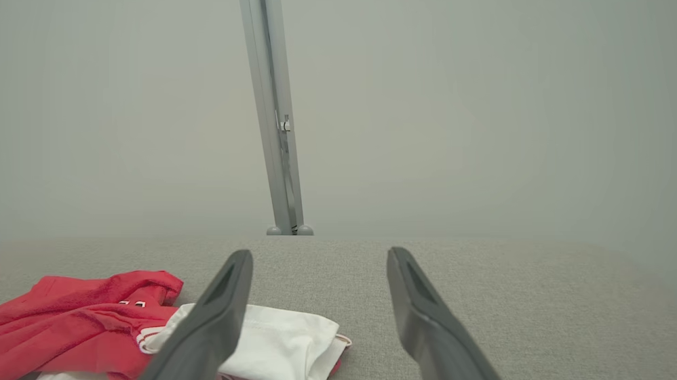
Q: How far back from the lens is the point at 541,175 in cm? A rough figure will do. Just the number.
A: 69
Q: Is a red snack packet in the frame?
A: No.
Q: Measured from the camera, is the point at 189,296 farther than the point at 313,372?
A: Yes.
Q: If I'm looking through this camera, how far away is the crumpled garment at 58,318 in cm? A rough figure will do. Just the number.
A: 26
